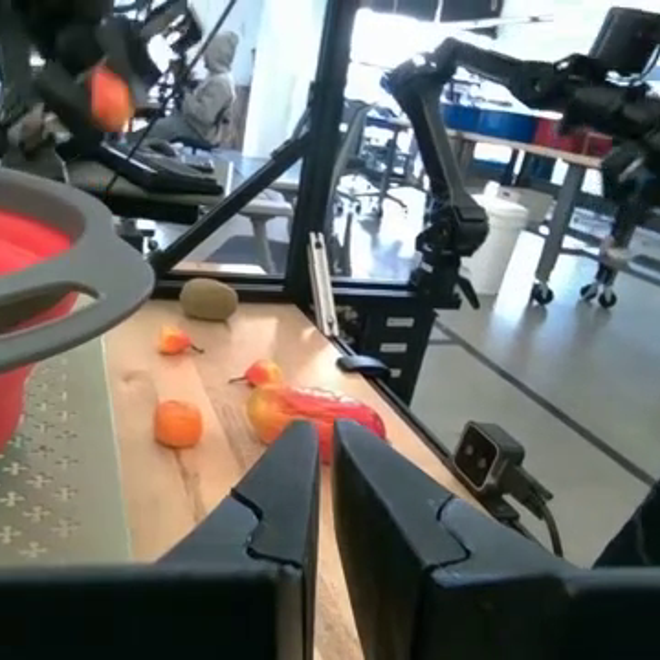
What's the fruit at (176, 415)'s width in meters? 0.039 m
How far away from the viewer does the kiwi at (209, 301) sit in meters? 0.740 m
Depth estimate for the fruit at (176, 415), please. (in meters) 0.487 m
